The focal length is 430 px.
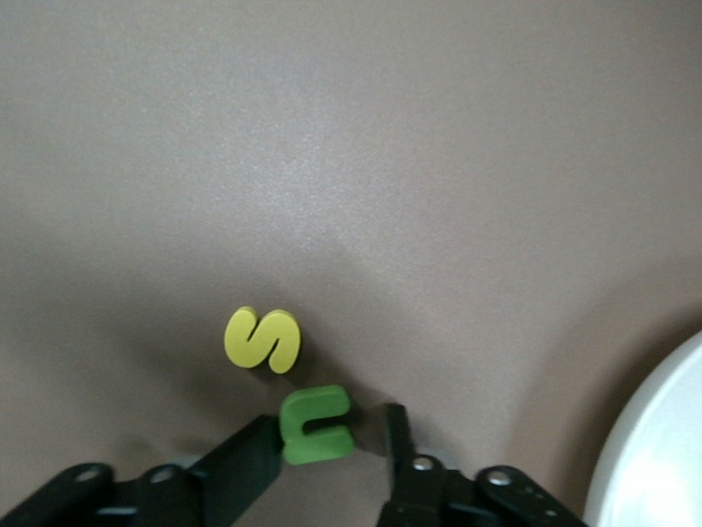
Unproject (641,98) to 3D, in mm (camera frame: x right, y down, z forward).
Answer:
(115, -68, 169)

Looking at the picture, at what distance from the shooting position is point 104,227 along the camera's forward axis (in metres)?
0.137

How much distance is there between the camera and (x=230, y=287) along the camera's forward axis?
0.474 feet

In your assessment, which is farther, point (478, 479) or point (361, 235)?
point (361, 235)

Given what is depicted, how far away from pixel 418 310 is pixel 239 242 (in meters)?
0.068

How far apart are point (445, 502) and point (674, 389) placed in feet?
0.359

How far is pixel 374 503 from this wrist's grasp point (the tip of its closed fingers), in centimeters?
3.1

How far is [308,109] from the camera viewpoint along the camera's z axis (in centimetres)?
14.7

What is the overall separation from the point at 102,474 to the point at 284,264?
79mm

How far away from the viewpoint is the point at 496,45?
0.518 feet

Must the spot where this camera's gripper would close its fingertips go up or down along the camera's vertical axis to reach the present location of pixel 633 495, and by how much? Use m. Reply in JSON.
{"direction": "down", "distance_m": 0.026}

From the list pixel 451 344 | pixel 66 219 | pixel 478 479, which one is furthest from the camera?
pixel 451 344

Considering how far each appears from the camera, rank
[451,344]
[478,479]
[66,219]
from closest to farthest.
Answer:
1. [478,479]
2. [66,219]
3. [451,344]

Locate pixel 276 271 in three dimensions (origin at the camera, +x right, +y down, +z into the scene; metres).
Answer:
(-0.027, 0.001, 0.147)

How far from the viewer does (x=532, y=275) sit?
0.164 meters

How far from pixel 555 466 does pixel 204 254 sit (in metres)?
0.157

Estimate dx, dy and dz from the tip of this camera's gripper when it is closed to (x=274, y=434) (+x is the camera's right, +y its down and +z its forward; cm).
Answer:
(-1.8, -0.4, -1.5)

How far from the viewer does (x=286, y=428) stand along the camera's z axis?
0.144 m

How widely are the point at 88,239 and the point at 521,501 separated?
5.71 inches

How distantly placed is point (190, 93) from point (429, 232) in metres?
0.095

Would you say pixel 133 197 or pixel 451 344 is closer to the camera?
pixel 133 197

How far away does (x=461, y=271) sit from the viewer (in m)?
0.158

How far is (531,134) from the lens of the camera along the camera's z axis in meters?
0.161

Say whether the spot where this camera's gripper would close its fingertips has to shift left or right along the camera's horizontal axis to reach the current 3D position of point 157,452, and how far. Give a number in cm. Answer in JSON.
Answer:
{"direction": "left", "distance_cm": 5.6}

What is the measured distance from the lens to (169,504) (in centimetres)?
10.1

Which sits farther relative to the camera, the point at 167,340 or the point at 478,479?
the point at 167,340

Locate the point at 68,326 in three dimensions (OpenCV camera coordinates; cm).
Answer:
(-9.2, 1.9, 13.6)
